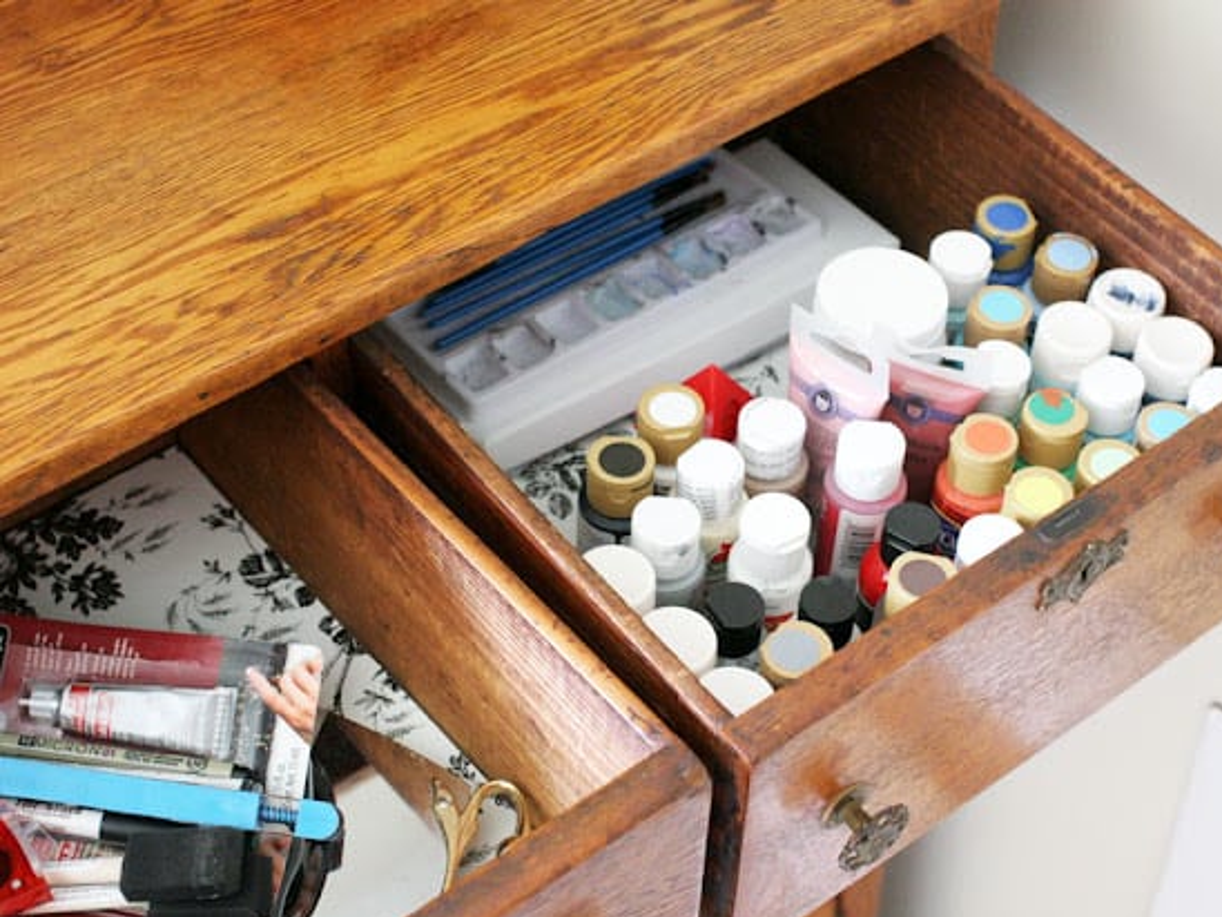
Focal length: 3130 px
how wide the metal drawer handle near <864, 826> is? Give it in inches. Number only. 1.3
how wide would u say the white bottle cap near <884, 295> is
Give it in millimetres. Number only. 56
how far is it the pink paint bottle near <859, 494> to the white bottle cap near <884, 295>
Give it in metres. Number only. 0.100
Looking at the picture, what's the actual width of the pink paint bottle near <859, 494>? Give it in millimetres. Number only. 31
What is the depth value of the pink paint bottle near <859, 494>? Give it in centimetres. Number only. 130.1
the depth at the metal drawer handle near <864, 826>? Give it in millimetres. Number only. 1245
